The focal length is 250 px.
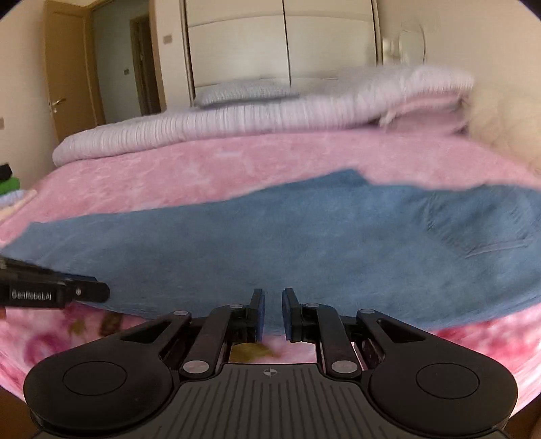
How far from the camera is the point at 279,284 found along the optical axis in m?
0.20

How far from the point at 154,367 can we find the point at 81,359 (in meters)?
0.02

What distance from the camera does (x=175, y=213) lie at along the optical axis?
12.48 inches

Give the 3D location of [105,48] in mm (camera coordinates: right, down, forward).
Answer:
(-1950, -2240, 1936)

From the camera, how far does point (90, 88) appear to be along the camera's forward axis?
1.86m

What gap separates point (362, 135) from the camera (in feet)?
2.33

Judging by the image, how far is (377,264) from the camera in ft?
0.67

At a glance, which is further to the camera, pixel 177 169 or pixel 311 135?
pixel 311 135

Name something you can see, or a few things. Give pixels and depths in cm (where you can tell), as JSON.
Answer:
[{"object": "door", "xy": [68, 68]}, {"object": "wardrobe", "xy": [284, 40], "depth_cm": 169.8}, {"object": "jeans", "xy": [304, 243], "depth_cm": 24.0}]

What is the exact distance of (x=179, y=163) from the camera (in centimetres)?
59.3

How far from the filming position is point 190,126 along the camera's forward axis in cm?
83.6

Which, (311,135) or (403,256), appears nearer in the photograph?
(403,256)

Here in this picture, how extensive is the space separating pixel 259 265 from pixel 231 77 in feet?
7.37

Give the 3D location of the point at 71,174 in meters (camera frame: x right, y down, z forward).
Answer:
(-0.753, -0.235, 0.735)

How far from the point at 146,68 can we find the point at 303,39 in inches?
71.37

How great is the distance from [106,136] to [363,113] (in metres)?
1.05

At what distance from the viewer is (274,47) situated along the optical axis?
1746 mm

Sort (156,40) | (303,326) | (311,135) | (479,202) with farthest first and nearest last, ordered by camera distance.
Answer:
(156,40)
(311,135)
(479,202)
(303,326)
